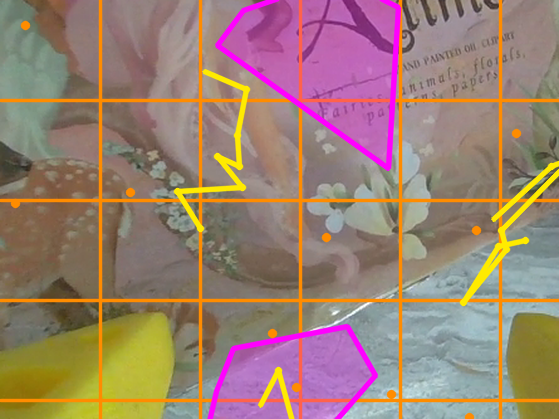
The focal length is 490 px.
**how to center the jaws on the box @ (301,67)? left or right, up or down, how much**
1 cm left and 4 cm up

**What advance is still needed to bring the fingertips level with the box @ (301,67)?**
6 cm

